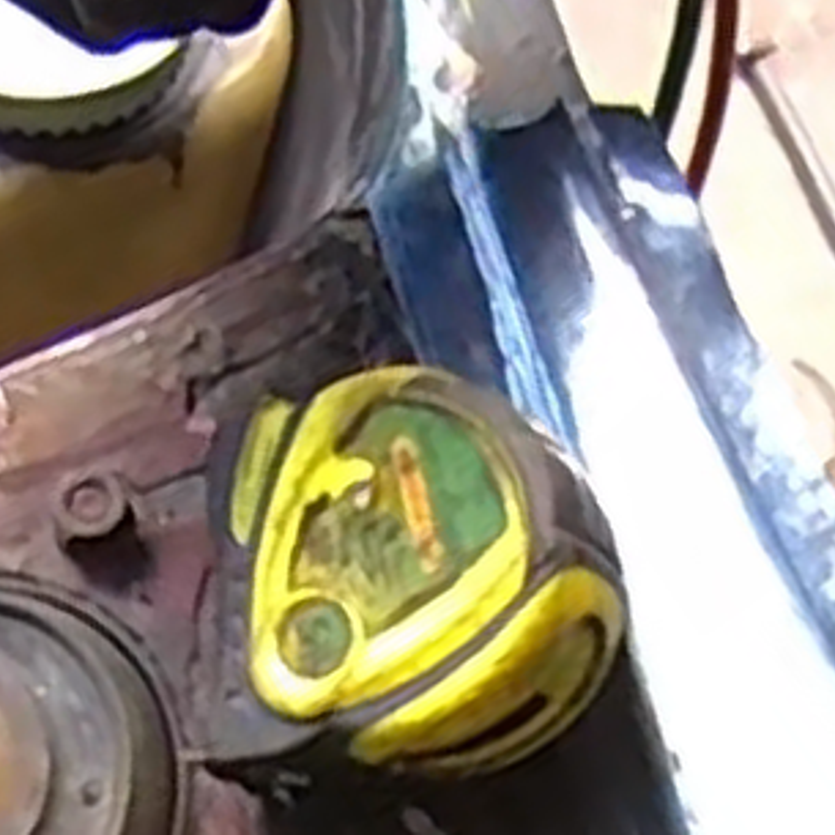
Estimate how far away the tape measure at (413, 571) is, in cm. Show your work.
Edges: (213, 593), (623, 593)
Physical span ≈ 6.9 cm
Apparent span = 623 − 213 = 410 px
Focal length ≈ 1860 px
Distance = focal length × physical span / apparent span = 1860 × 6.9 / 410 = 31.3 cm
